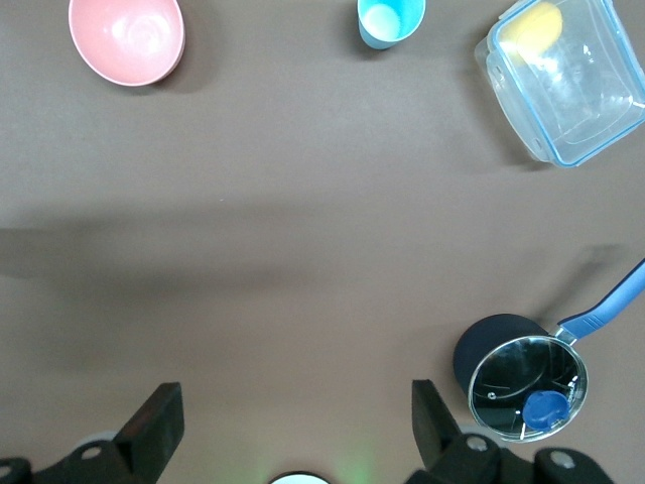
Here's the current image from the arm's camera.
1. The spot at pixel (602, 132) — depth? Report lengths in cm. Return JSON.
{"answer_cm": 50.7}
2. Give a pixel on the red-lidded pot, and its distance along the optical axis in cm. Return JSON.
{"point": null, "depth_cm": null}
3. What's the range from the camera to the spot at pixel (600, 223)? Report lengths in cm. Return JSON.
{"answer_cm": 58.8}
